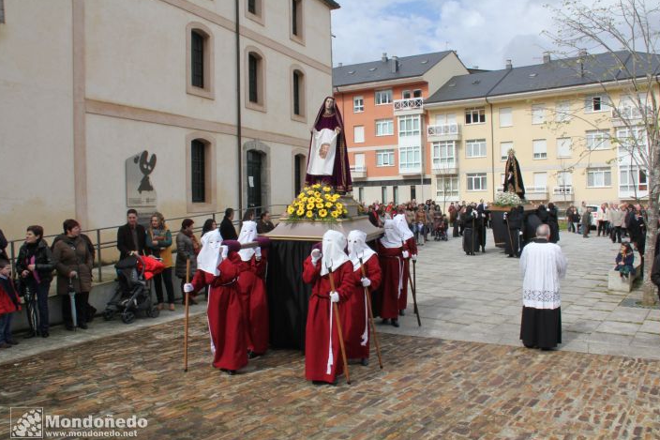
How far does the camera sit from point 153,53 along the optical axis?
615 inches

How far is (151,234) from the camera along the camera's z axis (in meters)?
10.9

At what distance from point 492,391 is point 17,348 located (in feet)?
22.3

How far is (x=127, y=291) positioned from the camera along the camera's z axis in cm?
1003

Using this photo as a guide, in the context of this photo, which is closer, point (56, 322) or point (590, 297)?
point (56, 322)

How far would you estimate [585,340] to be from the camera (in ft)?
26.9

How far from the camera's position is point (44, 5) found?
40.9 feet

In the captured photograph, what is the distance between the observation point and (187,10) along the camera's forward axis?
16.9 m

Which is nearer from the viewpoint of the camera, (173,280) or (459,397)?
(459,397)

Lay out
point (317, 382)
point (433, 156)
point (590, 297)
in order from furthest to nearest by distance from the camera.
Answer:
point (433, 156) > point (590, 297) > point (317, 382)

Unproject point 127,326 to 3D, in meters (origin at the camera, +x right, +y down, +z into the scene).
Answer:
(-3.55, 1.88, 9.50)

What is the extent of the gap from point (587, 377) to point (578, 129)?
1505 inches

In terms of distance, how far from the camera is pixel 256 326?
7493mm

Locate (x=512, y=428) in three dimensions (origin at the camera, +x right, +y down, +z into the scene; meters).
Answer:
(1.72, 1.96, 5.08)

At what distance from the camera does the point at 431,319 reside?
32.1 ft

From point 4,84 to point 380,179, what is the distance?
4068 cm

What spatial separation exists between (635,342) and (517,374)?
2.53 metres

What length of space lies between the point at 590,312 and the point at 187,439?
7992 mm

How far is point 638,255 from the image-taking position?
16.6 m

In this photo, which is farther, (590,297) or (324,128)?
(590,297)

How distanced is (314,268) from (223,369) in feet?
5.70

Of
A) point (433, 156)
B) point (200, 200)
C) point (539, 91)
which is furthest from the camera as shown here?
point (433, 156)

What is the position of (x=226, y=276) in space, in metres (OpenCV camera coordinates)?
(-1.32, 0.72, 6.87)
